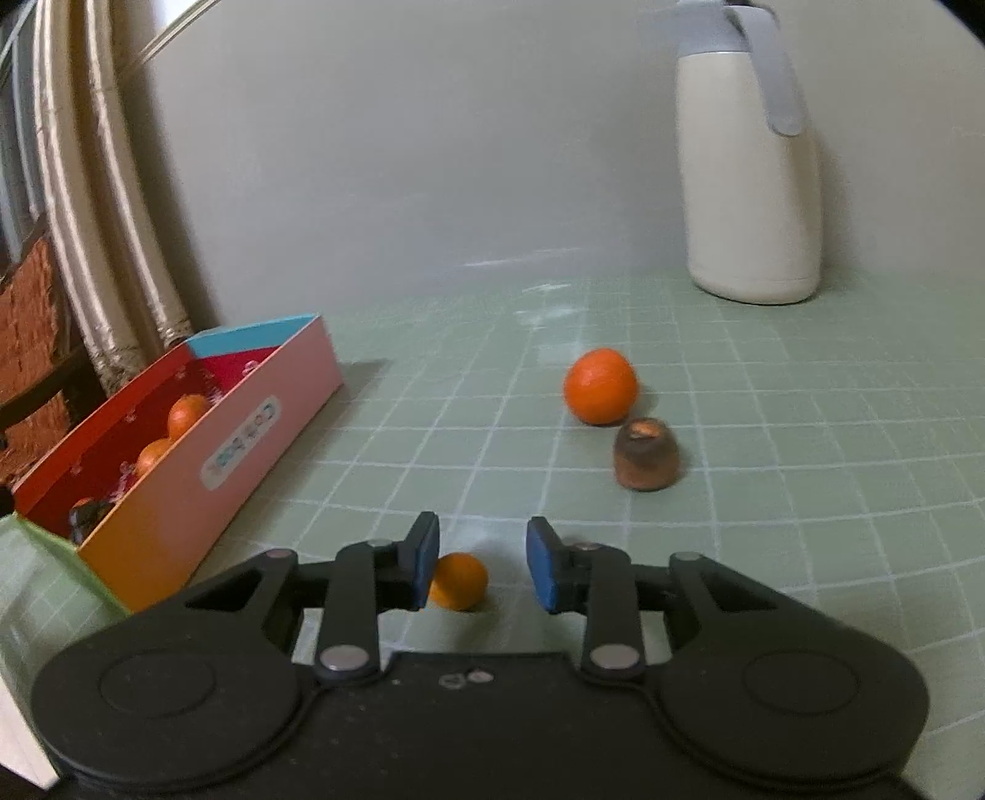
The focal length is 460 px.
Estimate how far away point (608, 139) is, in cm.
38.7
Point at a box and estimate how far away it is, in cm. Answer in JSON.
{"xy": [214, 454], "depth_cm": 20.9}
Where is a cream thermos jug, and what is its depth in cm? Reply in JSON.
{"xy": [752, 186], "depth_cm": 26.2}
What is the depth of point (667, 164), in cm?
38.1
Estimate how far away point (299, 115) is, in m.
0.456
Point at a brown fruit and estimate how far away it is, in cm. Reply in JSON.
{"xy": [647, 454], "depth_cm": 17.2}
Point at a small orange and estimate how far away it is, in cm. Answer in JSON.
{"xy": [458, 582], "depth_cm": 14.3}
